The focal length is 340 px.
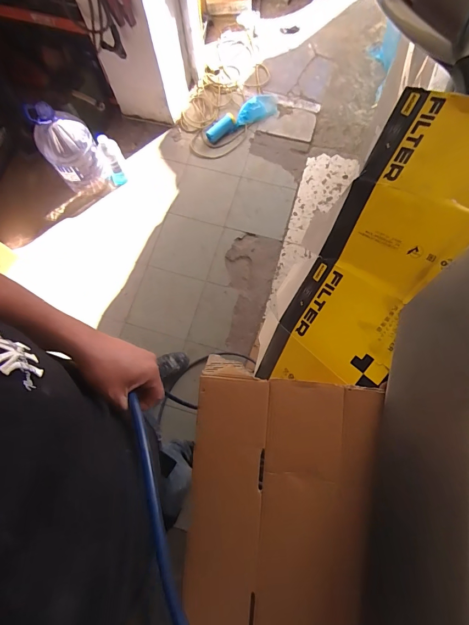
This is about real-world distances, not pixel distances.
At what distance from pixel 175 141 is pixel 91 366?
1.757 meters

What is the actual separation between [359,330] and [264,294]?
1.065m

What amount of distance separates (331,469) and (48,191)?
5.963 ft

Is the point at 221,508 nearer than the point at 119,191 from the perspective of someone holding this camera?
Yes

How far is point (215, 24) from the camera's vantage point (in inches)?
79.22

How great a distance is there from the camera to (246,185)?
1.740 m

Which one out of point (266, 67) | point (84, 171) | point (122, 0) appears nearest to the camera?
point (122, 0)

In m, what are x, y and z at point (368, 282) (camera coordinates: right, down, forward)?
(0.220, -0.049, 0.561)

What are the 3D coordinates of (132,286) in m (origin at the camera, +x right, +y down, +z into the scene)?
(-0.494, -0.124, 1.656)

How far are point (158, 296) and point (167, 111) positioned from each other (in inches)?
37.39

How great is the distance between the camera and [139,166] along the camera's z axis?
1.808 metres

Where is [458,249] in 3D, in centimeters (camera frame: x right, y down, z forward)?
(30.9, -8.7, 47.1)

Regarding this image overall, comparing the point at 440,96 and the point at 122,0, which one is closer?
the point at 440,96

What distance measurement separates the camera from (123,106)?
1804 millimetres

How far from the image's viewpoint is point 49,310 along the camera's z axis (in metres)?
0.423

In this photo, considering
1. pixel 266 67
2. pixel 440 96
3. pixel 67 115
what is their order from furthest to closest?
pixel 266 67, pixel 67 115, pixel 440 96

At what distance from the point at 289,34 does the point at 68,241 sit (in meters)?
1.775

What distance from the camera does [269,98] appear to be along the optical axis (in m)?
1.898

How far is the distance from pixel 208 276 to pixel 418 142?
1207 mm

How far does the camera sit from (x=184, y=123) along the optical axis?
1.845 metres

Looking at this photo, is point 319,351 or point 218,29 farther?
point 218,29

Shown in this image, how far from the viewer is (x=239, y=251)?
5.545ft

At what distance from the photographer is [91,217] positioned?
174.3cm
